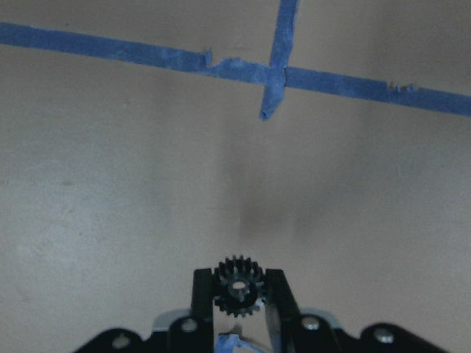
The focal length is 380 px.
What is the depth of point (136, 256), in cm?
20.2
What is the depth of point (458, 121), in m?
0.194
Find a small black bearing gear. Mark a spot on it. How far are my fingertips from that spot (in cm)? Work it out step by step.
Where the fingertips would meet: pixel (238, 293), depth ≈ 16.0 cm
Small black bearing gear: pixel (238, 277), depth ≈ 15.0 cm
Ahead = object depth − fingertip depth = 15.0 − 16.0 = -1.0 cm
Right of the fingertips ≈ -0.1 cm
Down from the fingertips ≈ -1.0 cm
Distance = √(ahead² + right² + down²) = √((-1.0)² + (-0.1)² + (-1.0)²) = 1.4 cm
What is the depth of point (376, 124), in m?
0.193
